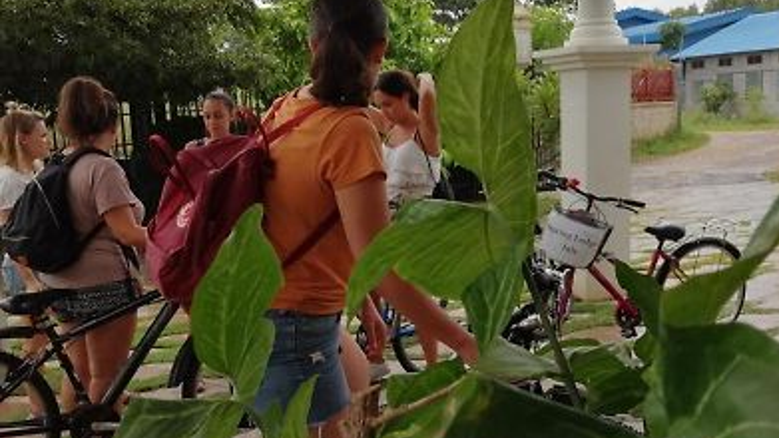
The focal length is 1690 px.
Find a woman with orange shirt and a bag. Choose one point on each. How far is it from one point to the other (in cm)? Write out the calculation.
Woman with orange shirt: at (335, 202), depth ≈ 373.3 cm
Bag: at (210, 204), depth ≈ 371.5 cm
Offset across the image ≈ 27.4 cm
Depth offset = 373.3 − 371.5 = 1.8 cm
Distance = √(offset across the image² + depth offset²) = √(27.4² + 1.8²) = 27.5 cm
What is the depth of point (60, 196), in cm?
537.6
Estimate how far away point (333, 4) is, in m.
3.78
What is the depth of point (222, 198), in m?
3.71
